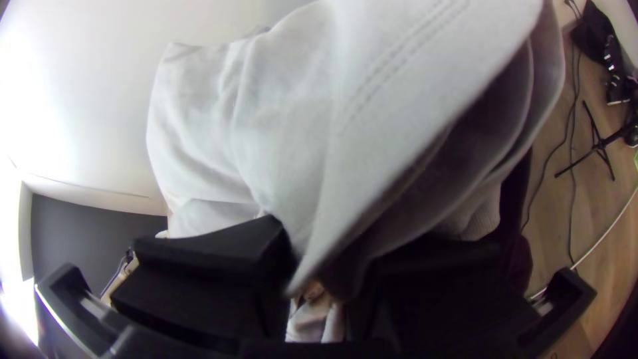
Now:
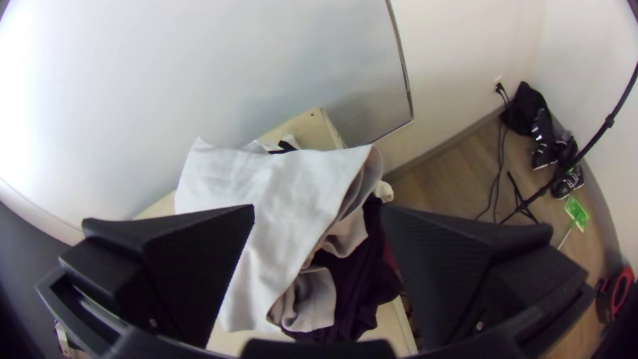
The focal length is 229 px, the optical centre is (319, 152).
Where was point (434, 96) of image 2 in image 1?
out of view
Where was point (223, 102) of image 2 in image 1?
[239, 15]
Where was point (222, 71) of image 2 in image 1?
out of view
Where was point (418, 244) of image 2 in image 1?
on the gripper
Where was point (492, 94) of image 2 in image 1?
[562, 5]
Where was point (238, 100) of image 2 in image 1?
[257, 7]
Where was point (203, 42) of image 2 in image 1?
out of view
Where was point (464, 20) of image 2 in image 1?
out of view
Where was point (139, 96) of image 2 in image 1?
[143, 38]
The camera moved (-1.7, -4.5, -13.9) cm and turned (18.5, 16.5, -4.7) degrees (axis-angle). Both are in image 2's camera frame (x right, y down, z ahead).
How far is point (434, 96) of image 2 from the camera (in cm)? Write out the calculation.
In image 1: out of view, so can't triangulate
Estimated depth ≈ 76.8 cm
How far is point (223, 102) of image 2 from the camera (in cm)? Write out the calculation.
In image 1: (239, 15)
Lens distortion: too large to triangulate
Estimated depth ≈ 55.0 cm
